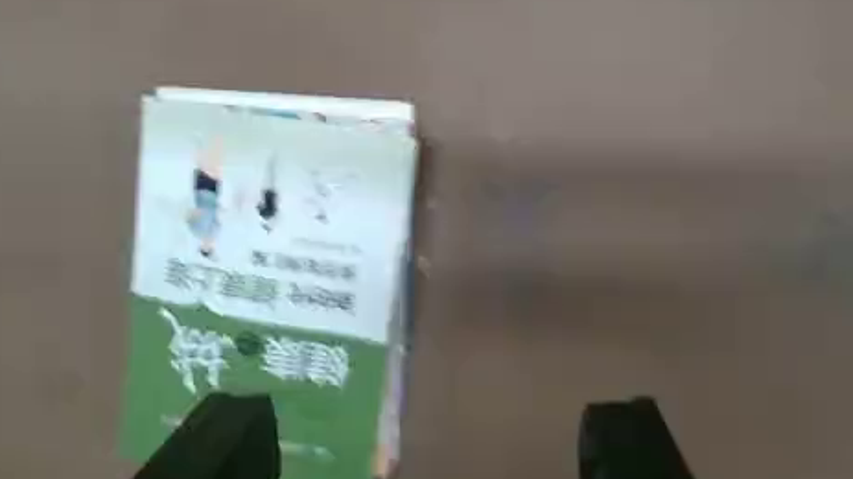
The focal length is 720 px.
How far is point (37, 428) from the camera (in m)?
0.528
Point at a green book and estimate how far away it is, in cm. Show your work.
Pixel: (275, 198)
Endpoints: (132, 286), (408, 304)
Size in pixels = sqrt((408 - 132)**2 + (304 - 286)**2) = 277 px
True size ~ 17.6 cm
Depth = focal length * true size / size in pixels = 720 * 17.6 / 277 = 45.7 cm
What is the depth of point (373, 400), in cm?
44.2
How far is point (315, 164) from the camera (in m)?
0.429
